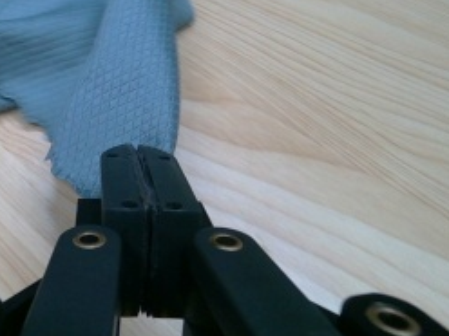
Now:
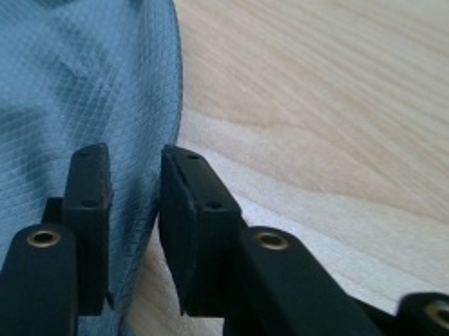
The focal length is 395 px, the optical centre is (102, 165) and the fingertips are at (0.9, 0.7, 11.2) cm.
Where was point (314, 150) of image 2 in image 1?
[252, 119]
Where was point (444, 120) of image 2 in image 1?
[353, 96]
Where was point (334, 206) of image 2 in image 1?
[269, 160]
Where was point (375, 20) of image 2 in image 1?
[299, 24]
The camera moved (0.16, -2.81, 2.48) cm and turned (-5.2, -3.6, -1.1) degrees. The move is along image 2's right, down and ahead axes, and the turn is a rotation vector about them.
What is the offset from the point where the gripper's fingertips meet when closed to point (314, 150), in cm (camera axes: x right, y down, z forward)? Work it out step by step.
In image 1: (252, 119)
Lens distortion: small
Without the rotation = (252, 119) rotated by (5.2, 3.6, 1.1) degrees = (285, 84)
Disparity in y = 84 - 150 = -66 px
Pixels from centre = 84 - 165 = -81 px
Depth = (focal length * move down - pixels from centre * move ahead) / disparity = (395 * (-2.81) - (-81) * 2.48) / (-66) = (-1109.95 - (-200.88)) / (-66) = -909.07 / (-66) = 13.8 cm
Right of the camera = (x - centre x) * depth / focal length = (314 - 102) * 13.8 / 395 = 7.4 cm
Down from the camera = (y - centre y) * depth / focal length = (150 - 165) * 13.8 / 395 = -0.5 cm
Offset = (right, down, depth) - fingertips = (7.4, -0.5, 13.8) - (0.9, 0.7, 11.2) = (6.5, -1.2, 2.6) cm
Would closing now pinch that exact spot? no
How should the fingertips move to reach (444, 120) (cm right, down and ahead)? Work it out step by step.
In image 1: (353, 96)
Lens distortion: small
Without the rotation = (353, 96) rotated by (5.2, 3.6, 1.1) degrees = (397, 60)
Disparity in y = 60 - 120 = -60 px
Pixels from centre = 60 - 165 = -105 px
Depth = (focal length * move down - pixels from centre * move ahead) / disparity = (395 * (-2.81) - (-105) * 2.48) / (-60) = (-1109.95 - (-260.4)) / (-60) = -849.55 / (-60) = 14.2 cm
Right of the camera = (x - centre x) * depth / focal length = (444 - 102) * 14.2 / 395 = 12.3 cm
Down from the camera = (y - centre y) * depth / focal length = (120 - 165) * 14.2 / 395 = -1.6 cm
Offset = (right, down, depth) - fingertips = (12.3, -1.6, 14.2) - (0.9, 0.7, 11.2) = (11.4, -2.3, 3.0) cm
Would closing now pinch that exact spot? no
